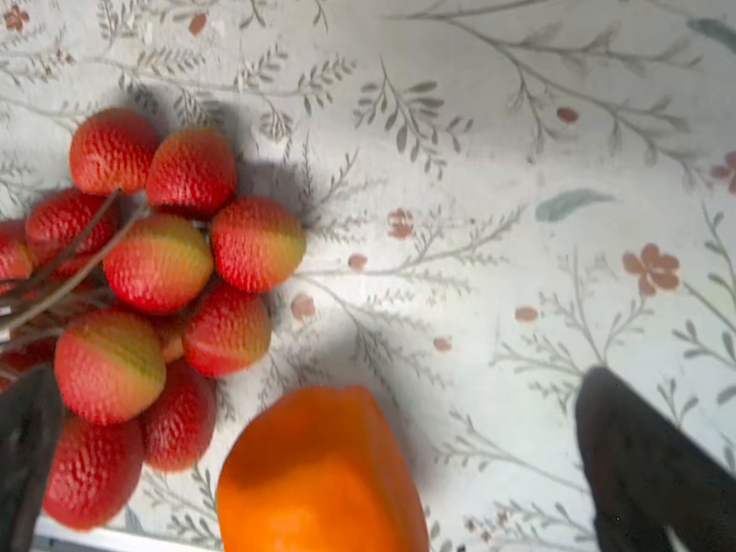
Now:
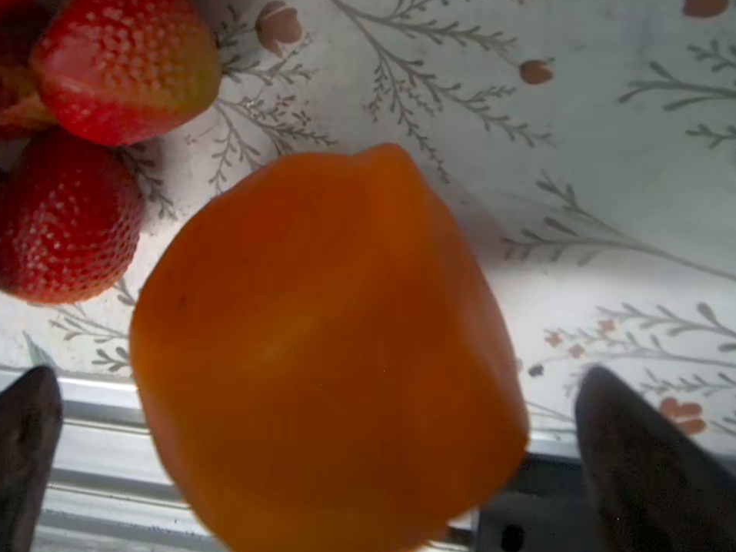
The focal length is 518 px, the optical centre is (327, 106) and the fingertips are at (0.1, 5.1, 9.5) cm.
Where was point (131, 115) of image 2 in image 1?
[227, 363]
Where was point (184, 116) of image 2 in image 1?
[252, 363]
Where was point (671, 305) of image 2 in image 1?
[539, 503]
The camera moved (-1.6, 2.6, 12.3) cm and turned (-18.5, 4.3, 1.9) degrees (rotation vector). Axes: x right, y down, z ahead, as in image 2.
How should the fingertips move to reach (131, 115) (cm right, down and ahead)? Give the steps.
Same point in image 1: (227, 363)
Lens distortion: small, but non-square pixels can throw off triangulation
Estimated depth ≈ 10.3 cm
Right of the camera = (x − centre x) × depth ÷ focal length = (131 − 327) × 10.3 ÷ 518 = -3.9 cm
Down from the camera = (y − centre y) × depth ÷ focal length = (115 − 106) × 10.3 ÷ 518 = 0.2 cm
Offset = (right, down, depth) − fingertips = (-3.9, 0.2, 10.3) − (0.1, 5.1, 9.5) = (-4.0, -4.9, 0.8) cm
Between the fingers? no
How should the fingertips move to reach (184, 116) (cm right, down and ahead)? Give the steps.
Same point in image 1: (252, 363)
Lens distortion: small, but non-square pixels can throw off triangulation
Estimated depth ≈ 11.0 cm
Right of the camera = (x − centre x) × depth ÷ focal length = (184 − 327) × 11.0 ÷ 518 = -3.0 cm
Down from the camera = (y − centre y) × depth ÷ focal length = (116 − 106) × 11.0 ÷ 518 = 0.2 cm
Offset = (right, down, depth) − fingertips = (-3.0, 0.2, 11.0) − (0.1, 5.1, 9.5) = (-3.1, -4.9, 1.5) cm
Between the fingers? no
